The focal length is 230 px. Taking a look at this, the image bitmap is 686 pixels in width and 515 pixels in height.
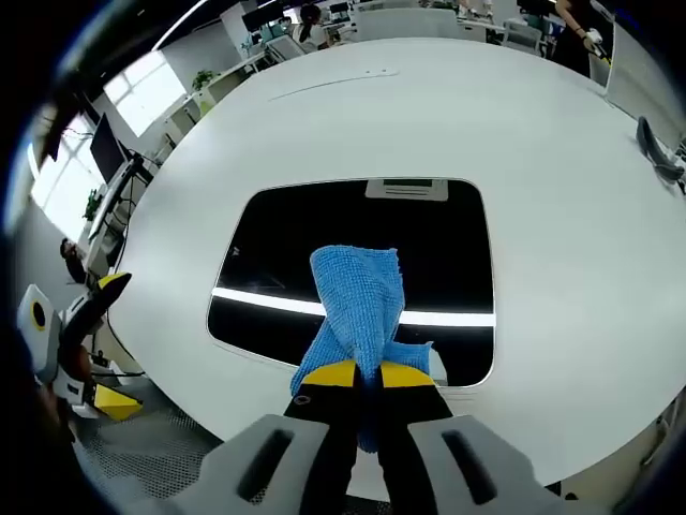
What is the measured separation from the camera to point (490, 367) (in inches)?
4.32

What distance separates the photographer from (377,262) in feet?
0.433

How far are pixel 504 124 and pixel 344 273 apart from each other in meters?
0.280

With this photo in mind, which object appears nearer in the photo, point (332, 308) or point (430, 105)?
point (332, 308)

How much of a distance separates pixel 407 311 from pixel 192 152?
578 mm

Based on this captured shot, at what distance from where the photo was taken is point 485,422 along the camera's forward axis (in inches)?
3.92

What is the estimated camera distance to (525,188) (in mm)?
160

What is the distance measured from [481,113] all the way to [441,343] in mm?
292

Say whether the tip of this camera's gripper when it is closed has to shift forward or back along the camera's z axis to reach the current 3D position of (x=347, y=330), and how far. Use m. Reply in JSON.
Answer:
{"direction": "back", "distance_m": 0.019}

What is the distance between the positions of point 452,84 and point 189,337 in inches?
20.34

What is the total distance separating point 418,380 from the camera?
0.282 feet

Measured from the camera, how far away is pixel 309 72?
0.431m

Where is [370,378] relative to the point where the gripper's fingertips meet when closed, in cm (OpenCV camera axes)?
(-0.4, -0.1, -3.2)

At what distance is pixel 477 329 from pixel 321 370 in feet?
0.317

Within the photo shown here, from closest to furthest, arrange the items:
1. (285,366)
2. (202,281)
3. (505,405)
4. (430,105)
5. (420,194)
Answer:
1. (505,405)
2. (285,366)
3. (420,194)
4. (202,281)
5. (430,105)

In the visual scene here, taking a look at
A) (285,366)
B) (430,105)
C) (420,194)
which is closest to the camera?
(285,366)

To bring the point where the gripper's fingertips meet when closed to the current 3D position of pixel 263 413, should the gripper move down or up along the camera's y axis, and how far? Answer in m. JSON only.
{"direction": "down", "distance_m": 0.060}

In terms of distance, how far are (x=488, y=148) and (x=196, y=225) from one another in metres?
0.366

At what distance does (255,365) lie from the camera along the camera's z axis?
0.150m

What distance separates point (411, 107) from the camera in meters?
0.247

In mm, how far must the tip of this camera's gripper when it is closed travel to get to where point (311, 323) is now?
49

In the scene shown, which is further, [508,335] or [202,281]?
[202,281]

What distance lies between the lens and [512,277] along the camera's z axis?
0.440 feet

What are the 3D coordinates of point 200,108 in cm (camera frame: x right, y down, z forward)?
(-255.7, -252.7, 242.0)

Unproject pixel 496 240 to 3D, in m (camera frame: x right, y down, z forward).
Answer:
(0.107, -0.016, 0.147)

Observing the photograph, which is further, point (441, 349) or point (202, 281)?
point (202, 281)

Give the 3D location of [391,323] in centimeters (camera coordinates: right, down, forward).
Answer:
(2.0, 3.4, 12.0)
